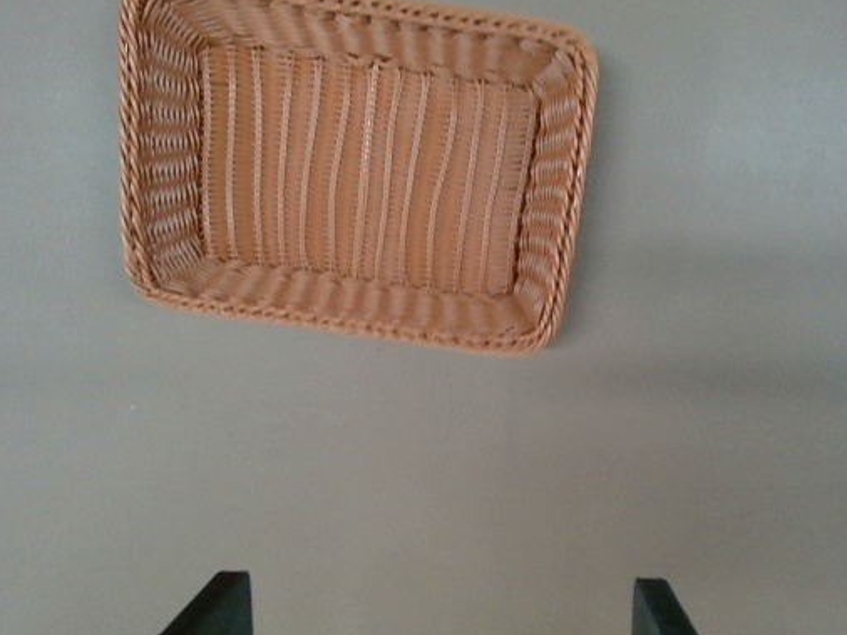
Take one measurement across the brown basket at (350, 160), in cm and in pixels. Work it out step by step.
Actual size ≈ 34.5 cm
Edges: (121, 128), (581, 193)
Size in the image = sqrt((581 - 121)^2 + (193 - 128)^2) = 465 px
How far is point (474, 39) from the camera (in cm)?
47.4
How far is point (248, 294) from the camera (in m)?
0.53
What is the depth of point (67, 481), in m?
0.61
